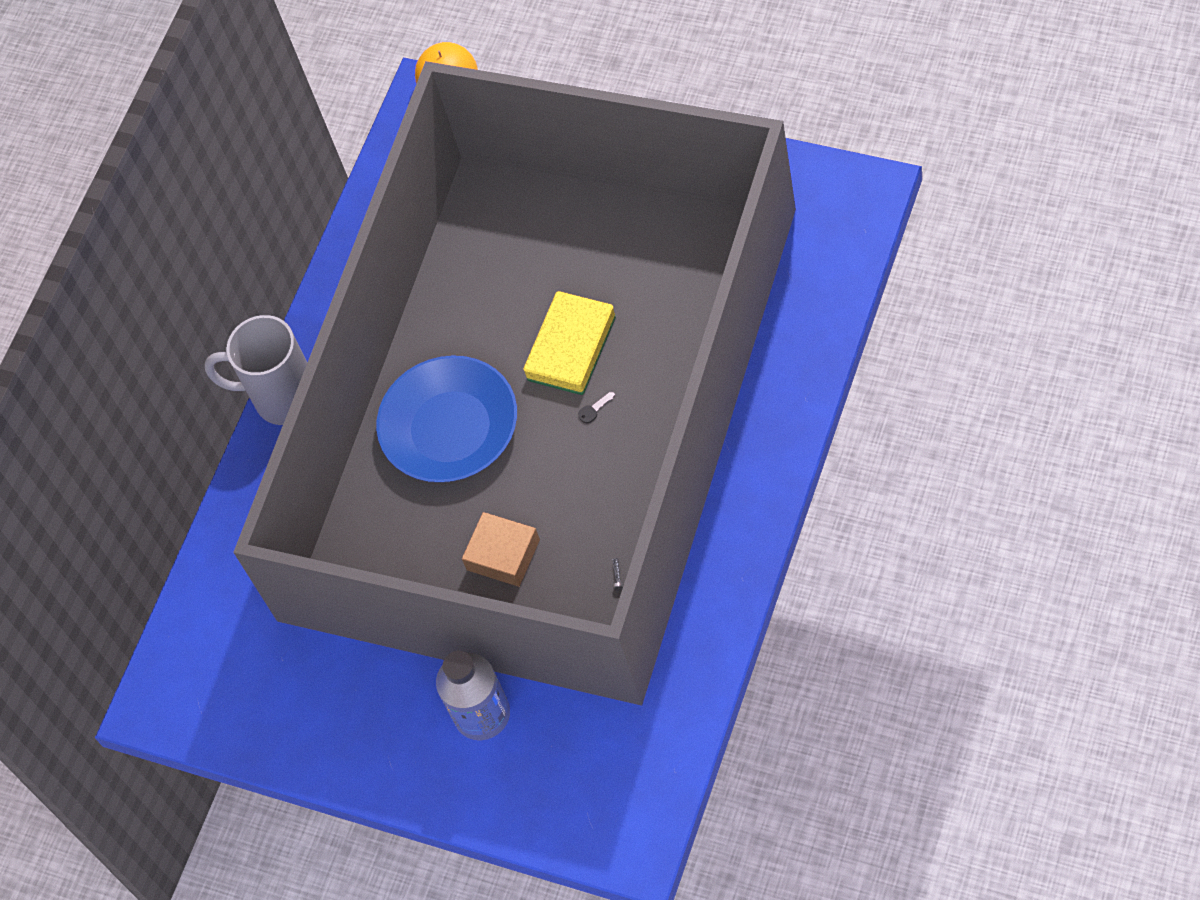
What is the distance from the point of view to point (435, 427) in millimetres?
2752

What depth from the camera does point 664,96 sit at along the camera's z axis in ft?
12.523

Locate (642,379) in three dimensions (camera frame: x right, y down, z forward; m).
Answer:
(0.045, -0.075, 2.747)

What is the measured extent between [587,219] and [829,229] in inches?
10.58

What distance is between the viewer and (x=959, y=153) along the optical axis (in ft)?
12.128

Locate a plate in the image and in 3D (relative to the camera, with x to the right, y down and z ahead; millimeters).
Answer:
[446,418], at (-164, -34, 2755)

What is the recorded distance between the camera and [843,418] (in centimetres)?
352.6

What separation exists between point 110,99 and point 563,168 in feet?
4.357

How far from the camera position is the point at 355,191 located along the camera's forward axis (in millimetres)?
2918

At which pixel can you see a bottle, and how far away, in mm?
(472, 695), 2503 mm

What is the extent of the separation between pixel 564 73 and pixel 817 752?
115.3cm

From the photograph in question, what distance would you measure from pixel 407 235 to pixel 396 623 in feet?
1.516

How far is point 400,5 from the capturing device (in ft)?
13.017

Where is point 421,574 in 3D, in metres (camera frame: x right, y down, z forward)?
(-0.186, 0.130, 2.678)

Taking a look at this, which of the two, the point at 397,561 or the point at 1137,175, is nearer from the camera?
the point at 397,561

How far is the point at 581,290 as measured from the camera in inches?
110.62

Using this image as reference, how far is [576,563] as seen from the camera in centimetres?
265.8

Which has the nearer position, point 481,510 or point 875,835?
point 481,510
